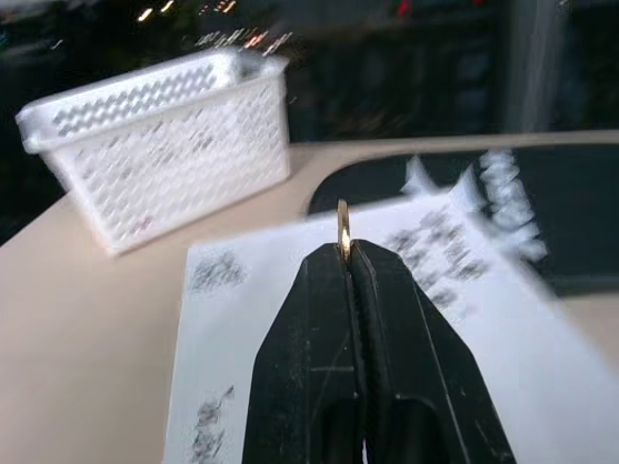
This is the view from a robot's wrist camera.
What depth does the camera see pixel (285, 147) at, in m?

0.458 m

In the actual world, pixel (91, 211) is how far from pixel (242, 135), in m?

0.156 m

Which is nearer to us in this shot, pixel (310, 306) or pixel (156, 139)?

pixel (310, 306)

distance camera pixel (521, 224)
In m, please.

0.361 m

